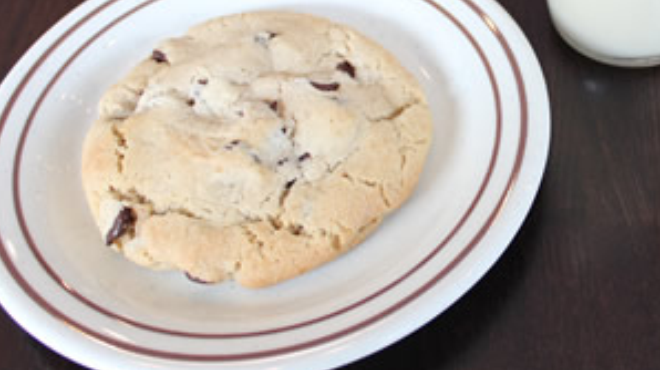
sensor-to-white plate at 322,300 distance: 0.359 metres
point-to-point distance the cookie at 255,149–the white plate at 322,300: 0.049 metres
the cookie at 255,149 depth estimate: 0.382 metres
